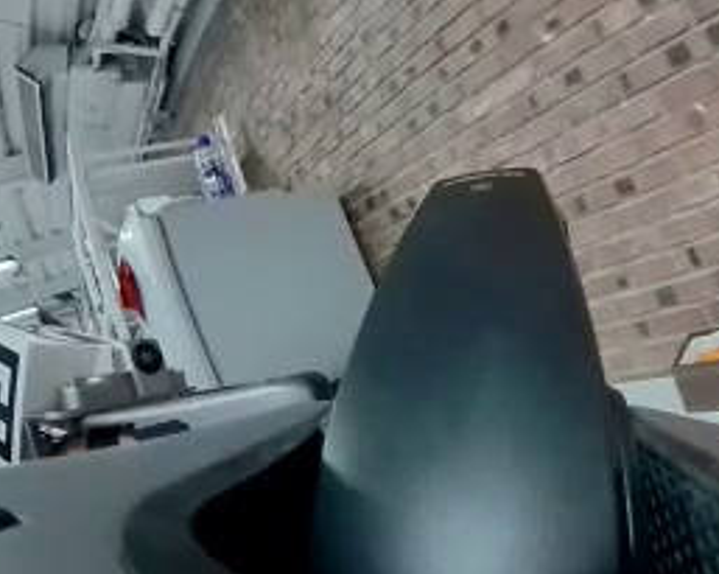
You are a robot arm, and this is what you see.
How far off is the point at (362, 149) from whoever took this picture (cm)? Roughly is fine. 122 centimetres, roughly.
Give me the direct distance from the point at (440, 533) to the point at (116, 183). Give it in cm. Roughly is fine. roughly 179 centimetres
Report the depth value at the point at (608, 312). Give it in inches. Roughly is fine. Close to 31 inches.
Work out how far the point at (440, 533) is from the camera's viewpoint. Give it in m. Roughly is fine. Approximately 0.08 metres.
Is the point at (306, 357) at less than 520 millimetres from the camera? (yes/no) no
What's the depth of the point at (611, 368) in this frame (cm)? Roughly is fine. 83 centimetres or so.
